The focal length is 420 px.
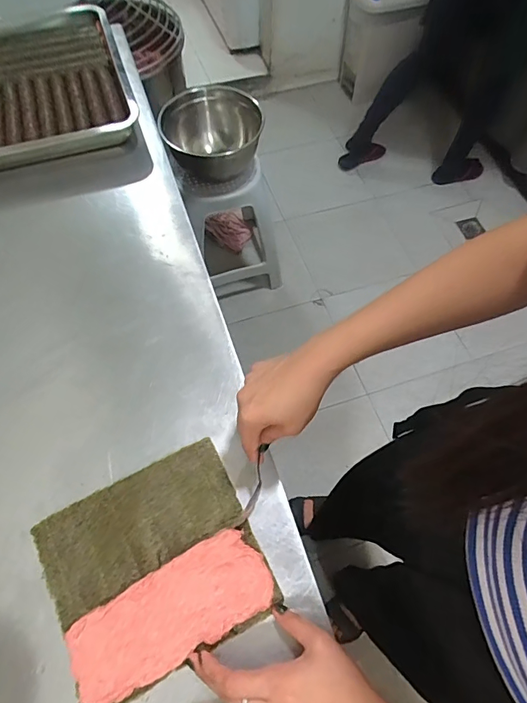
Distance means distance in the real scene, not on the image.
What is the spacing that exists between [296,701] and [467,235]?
5.646 feet

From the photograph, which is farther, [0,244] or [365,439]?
[365,439]

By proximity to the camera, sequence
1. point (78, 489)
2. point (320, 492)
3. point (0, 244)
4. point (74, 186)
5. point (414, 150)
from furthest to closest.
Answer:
point (414, 150), point (320, 492), point (74, 186), point (0, 244), point (78, 489)

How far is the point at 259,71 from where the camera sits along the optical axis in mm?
1995

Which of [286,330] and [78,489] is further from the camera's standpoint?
[286,330]

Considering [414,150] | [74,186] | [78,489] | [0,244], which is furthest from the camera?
[414,150]

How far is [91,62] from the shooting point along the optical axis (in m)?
0.767

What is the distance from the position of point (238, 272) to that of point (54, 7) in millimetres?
825

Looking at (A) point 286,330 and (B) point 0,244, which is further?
(A) point 286,330

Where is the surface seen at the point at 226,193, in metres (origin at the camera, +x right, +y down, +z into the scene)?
(-0.103, -0.436, 1.159)

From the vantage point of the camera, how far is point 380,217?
1769mm

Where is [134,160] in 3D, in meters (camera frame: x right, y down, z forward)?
(-0.223, -0.329, 0.725)

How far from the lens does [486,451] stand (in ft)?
0.651

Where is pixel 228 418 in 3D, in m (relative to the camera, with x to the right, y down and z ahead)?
(-0.041, 0.078, 0.494)

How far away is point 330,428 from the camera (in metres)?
1.280

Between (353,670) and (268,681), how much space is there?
2.77 inches

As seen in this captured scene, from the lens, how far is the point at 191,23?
2134mm

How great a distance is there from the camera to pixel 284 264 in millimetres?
1617

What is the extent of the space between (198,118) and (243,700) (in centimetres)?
122.4

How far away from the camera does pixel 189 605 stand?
15.91 inches

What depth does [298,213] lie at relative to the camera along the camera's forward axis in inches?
67.51

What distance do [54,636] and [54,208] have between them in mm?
563

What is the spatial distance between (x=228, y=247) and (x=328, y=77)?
3.510 ft
